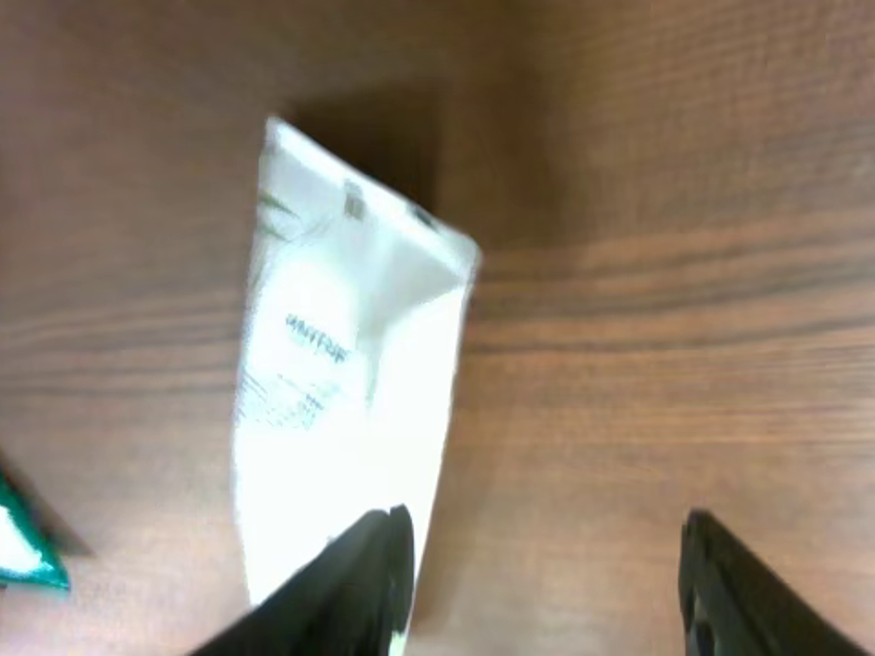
Check whether the teal packet near (0, 549) lies right of the TCP. Answer yes or no. Answer: No
In the direction the gripper is pointing, how far off is the teal packet near (0, 549)? Answer: 171 mm
For the tool to point directly at the teal packet near (0, 549), does it move up or down in the camera picture? Answer: Down
